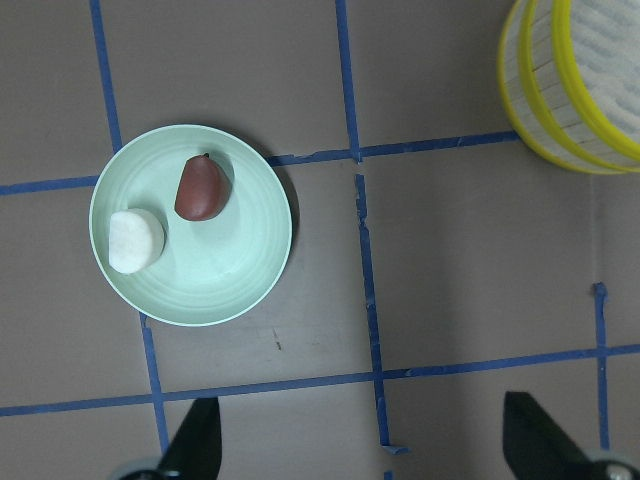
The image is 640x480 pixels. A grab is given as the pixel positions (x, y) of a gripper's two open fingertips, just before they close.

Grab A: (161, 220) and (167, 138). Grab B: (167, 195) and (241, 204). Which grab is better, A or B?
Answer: B

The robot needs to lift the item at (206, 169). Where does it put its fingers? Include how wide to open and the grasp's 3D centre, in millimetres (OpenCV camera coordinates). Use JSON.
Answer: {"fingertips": [[176, 181], [238, 198]], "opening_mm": 64, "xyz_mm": [-115, -52, 462]}

